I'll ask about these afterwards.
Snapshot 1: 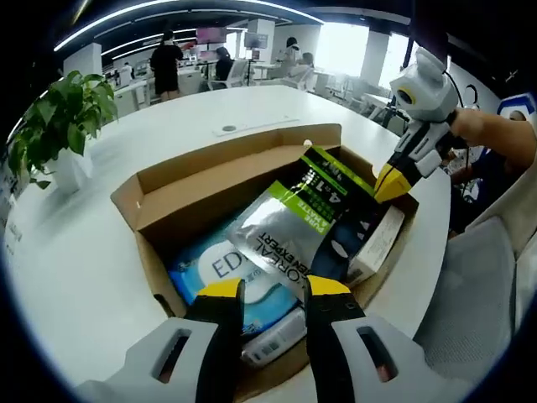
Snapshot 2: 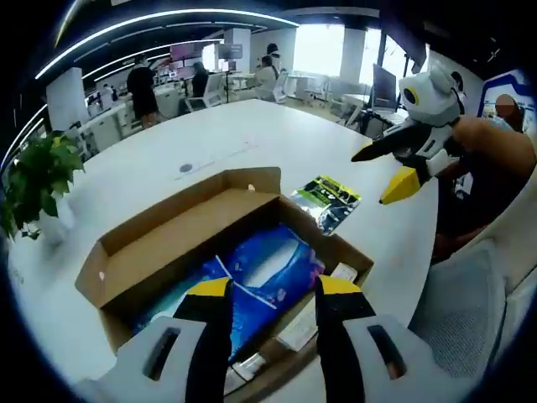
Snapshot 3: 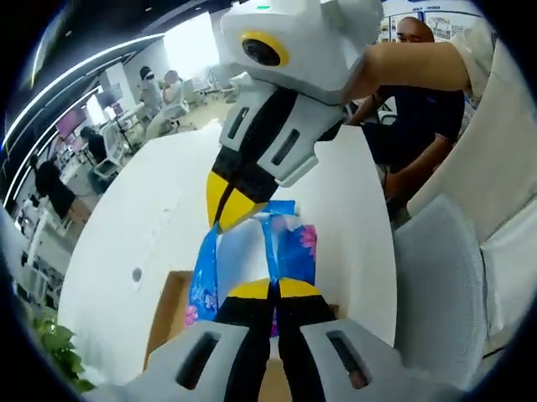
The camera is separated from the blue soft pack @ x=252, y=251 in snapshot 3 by 5.2 inches.
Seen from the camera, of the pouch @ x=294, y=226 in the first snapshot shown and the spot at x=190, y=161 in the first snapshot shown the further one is the spot at x=190, y=161 in the first snapshot shown.
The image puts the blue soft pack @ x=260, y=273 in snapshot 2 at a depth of 7.9 inches.
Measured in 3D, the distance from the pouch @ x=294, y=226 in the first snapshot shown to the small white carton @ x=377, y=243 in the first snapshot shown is 3.7 inches.
